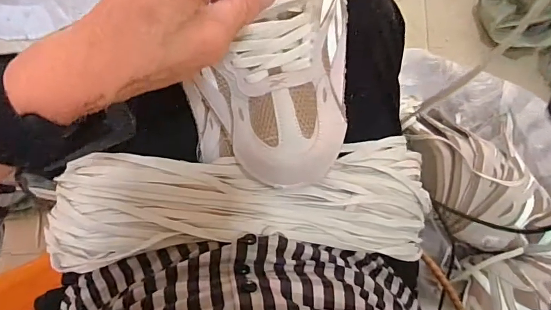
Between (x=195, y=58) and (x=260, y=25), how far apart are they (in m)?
0.115

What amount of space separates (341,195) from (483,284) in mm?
351

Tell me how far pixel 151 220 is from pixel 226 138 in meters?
0.100

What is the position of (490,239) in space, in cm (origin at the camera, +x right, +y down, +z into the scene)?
(31.9, 12.6, 60.8)

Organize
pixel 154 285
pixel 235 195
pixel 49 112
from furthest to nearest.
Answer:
pixel 235 195
pixel 154 285
pixel 49 112

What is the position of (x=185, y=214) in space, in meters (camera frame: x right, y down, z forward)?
(-0.080, 0.053, 0.365)

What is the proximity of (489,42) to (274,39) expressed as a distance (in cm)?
77.8

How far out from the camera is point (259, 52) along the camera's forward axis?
0.319 m

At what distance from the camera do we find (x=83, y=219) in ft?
1.249

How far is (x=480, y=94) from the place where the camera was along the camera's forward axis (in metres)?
0.763

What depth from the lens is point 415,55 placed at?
2.763 ft

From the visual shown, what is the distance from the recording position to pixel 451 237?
2.078 ft

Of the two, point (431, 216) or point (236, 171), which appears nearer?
point (236, 171)

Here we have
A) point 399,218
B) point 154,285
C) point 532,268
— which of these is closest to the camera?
point 154,285

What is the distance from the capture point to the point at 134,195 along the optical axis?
37.3cm

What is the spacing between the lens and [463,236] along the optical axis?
629 mm

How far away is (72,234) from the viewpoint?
38.8cm

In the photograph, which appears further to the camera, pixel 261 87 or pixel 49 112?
pixel 261 87

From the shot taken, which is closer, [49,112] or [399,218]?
[49,112]

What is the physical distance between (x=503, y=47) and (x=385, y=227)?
69.5 cm

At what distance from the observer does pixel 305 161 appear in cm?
32.6

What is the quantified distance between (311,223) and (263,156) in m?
0.085

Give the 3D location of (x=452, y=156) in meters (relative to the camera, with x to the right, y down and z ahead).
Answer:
(0.260, 0.002, 0.602)
